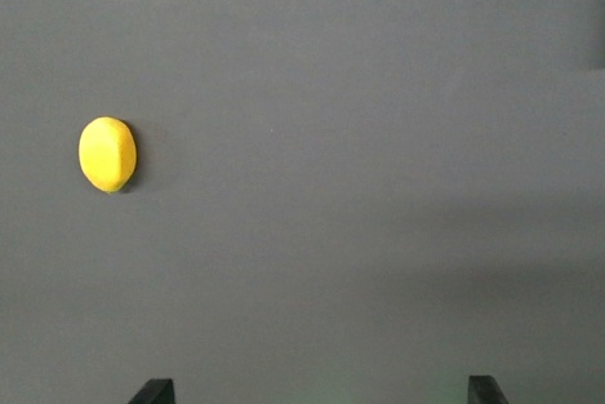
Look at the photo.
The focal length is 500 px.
Placing a thin print of this photo face up on a lightbox and looking down, which side would the yellow lemon appear on: left or right?
Answer: left
Measured horizontally, which side edge of the photo is a longer distance from the yellow lemon: left or right?
Answer: right
